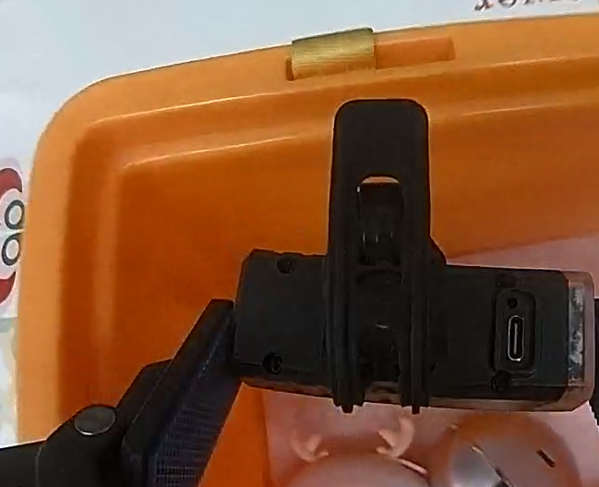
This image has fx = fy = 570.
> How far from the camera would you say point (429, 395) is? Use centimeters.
Looks like 9.6 centimeters.
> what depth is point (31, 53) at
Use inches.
Roughly 13.8 inches from the viewpoint.
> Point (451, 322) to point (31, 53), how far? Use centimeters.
Looks like 36.0 centimeters.
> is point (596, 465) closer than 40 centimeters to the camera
Yes.
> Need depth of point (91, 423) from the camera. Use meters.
0.084 meters.
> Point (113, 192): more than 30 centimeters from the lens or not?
No.
